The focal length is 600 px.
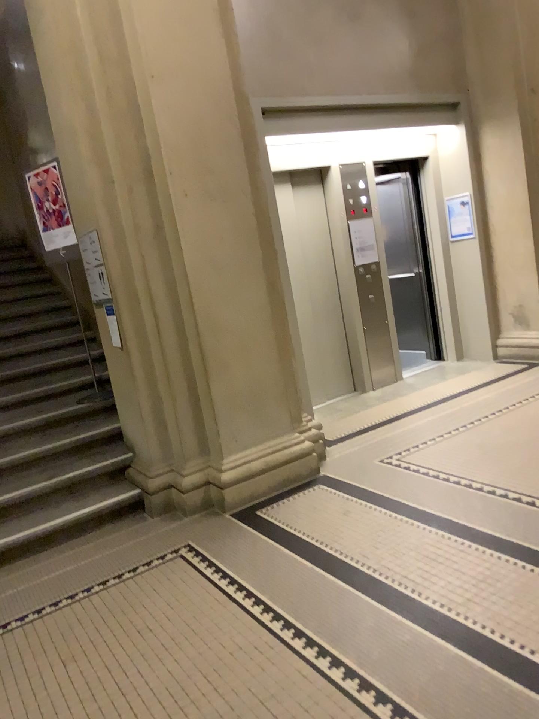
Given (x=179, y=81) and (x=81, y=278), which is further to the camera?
(x=81, y=278)

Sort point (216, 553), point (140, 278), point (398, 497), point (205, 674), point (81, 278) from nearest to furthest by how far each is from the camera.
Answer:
point (205, 674), point (216, 553), point (398, 497), point (140, 278), point (81, 278)

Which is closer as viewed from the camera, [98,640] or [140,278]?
[98,640]

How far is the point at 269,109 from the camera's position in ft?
15.7

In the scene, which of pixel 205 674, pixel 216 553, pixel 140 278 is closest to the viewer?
pixel 205 674

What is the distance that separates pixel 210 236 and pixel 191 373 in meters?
0.85

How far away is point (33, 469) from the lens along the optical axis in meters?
3.98

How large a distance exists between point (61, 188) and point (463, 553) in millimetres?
3444

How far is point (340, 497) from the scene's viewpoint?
11.4 feet

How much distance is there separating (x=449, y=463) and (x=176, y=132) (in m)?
2.57

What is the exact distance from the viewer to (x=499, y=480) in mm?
3314

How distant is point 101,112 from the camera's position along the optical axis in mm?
3500

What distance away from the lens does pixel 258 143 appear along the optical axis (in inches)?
153

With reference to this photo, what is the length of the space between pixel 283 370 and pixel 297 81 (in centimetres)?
254

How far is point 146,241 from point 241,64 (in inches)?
55.9

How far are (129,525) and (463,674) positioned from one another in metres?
2.26

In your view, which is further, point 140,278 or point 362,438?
point 362,438

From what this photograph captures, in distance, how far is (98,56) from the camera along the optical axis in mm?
3381

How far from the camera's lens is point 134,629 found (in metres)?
2.52

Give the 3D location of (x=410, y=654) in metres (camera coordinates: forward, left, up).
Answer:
(2.06, -0.49, -1.05)

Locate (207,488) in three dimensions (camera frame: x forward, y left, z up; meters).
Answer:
(3.71, 0.38, -0.85)

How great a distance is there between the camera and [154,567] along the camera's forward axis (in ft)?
9.95

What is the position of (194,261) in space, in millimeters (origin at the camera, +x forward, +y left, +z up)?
(3541, 443, 537)
